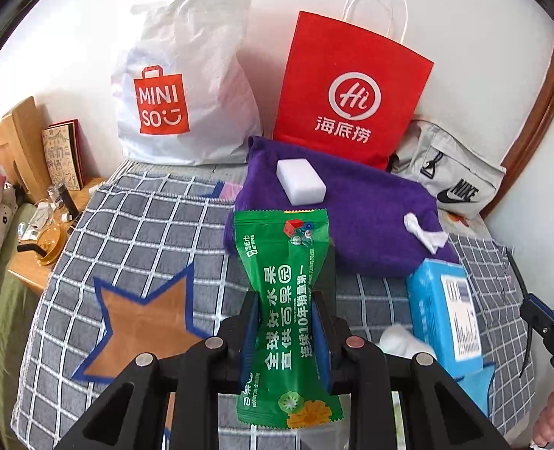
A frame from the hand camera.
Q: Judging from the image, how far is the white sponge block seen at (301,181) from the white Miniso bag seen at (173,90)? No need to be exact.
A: The real-world distance between the white sponge block seen at (301,181) and the white Miniso bag seen at (173,90) is approximately 22cm.
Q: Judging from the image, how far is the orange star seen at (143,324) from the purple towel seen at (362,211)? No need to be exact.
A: The real-world distance between the orange star seen at (143,324) and the purple towel seen at (362,211) is approximately 35cm.
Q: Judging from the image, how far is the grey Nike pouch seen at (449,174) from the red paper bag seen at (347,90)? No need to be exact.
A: The real-world distance between the grey Nike pouch seen at (449,174) and the red paper bag seen at (347,90) is approximately 28cm.
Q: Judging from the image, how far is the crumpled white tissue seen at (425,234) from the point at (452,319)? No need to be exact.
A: The real-world distance between the crumpled white tissue seen at (425,234) and the point at (452,319) is approximately 18cm.
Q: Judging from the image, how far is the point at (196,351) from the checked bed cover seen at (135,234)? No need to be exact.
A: The real-world distance between the point at (196,351) and the checked bed cover seen at (135,234) is approximately 26cm.
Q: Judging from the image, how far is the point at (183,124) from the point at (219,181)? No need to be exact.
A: The real-world distance between the point at (183,124) and the point at (219,181) is approximately 11cm.
